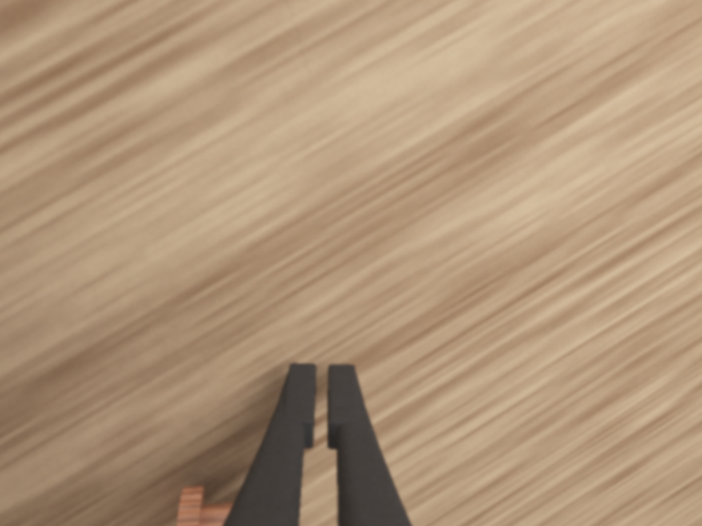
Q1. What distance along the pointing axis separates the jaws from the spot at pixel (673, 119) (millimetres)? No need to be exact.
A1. 35mm.

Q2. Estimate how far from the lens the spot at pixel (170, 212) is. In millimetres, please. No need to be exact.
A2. 87mm.

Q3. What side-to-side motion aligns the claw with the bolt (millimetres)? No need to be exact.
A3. Left by 30mm.

